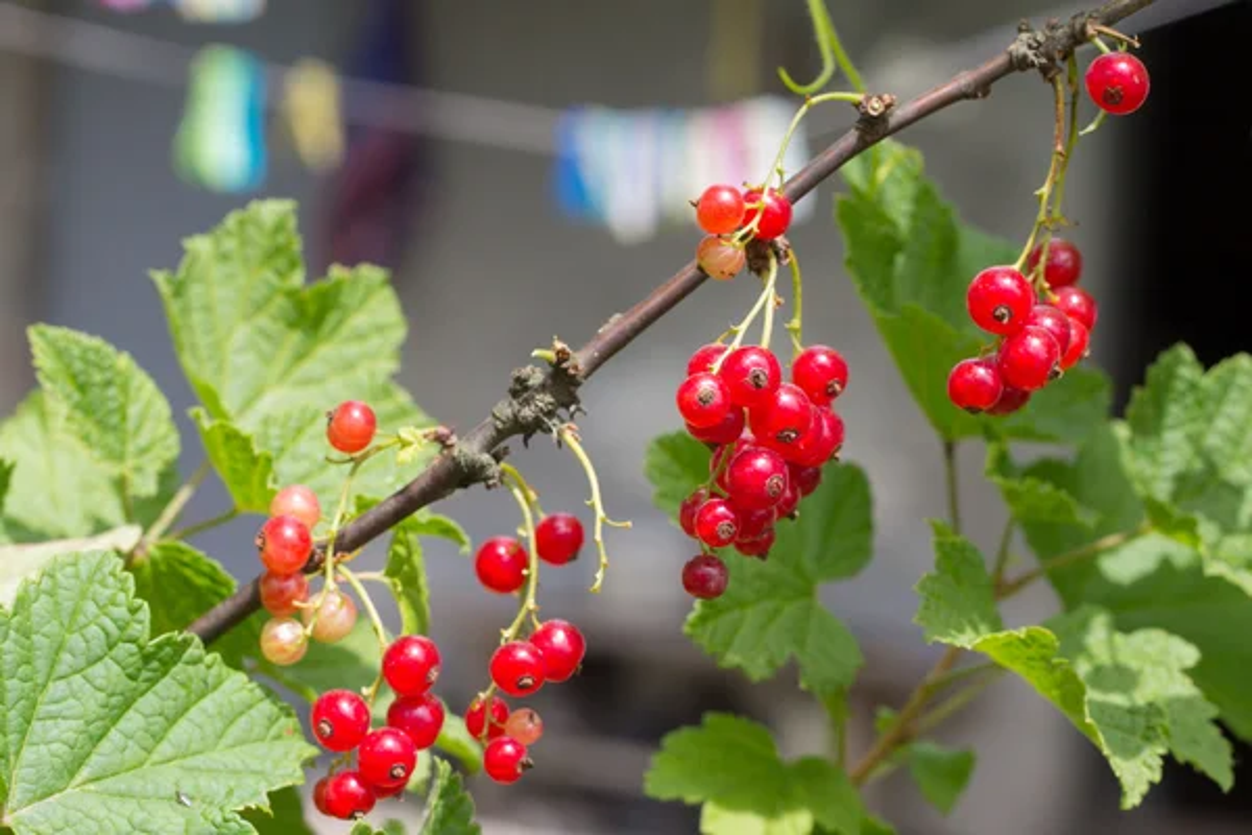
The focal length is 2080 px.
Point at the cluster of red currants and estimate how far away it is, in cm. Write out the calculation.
Location: (524, 654)
Edges: (503, 781), (545, 516)
Apparent span = sqrt((545 - 503)^2 + (781 - 516)^2) = 268 px
Physical span ≈ 4.3 cm
Distance from the camera = focal length * physical span / apparent span = 2080 * 4.3 / 268 = 33.4 cm
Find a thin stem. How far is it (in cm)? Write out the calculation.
Location: (593, 504)
Edges: (572, 424), (597, 593)
Apparent span = sqrt((597 - 572)^2 + (593 - 424)^2) = 171 px
Physical span ≈ 2.6 cm
Distance from the camera = focal length * physical span / apparent span = 2080 * 2.6 / 171 = 31.6 cm
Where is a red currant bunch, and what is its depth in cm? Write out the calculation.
Location: (754, 447)
Edges: (704, 598), (810, 345)
Apparent span = sqrt((810 - 704)^2 + (598 - 345)^2) = 274 px
Physical span ≈ 4.2 cm
Distance from the camera = focal length * physical span / apparent span = 2080 * 4.2 / 274 = 31.9 cm
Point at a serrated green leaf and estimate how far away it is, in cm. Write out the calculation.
Location: (933, 293)
Edges: (848, 165), (1040, 439)
Apparent span = sqrt((1040 - 848)^2 + (439 - 165)^2) = 335 px
Physical span ≈ 6.9 cm
Distance from the camera = focal length * physical span / apparent span = 2080 * 6.9 / 335 = 42.8 cm
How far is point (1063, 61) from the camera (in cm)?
32.9
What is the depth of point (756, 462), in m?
0.316
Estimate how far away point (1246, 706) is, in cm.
41.5
